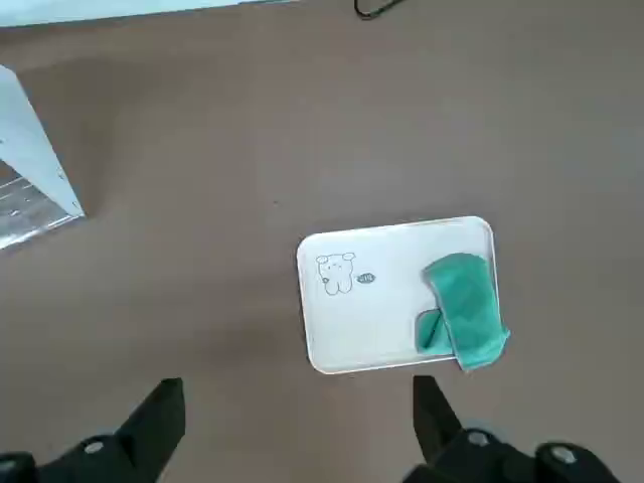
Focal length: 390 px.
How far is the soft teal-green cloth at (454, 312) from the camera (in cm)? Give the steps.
Physical span ≈ 17.4 cm
Edges: (438, 260), (472, 369)
Span in pixels = √((472 - 438)² + (369 - 260)²) = 114 px
Distance from the camera = focal length × physical span / span in pixels = 390 × 17.4 / 114 = 59.5 cm
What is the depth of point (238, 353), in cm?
60.9
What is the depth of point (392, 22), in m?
0.60
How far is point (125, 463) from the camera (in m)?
0.09
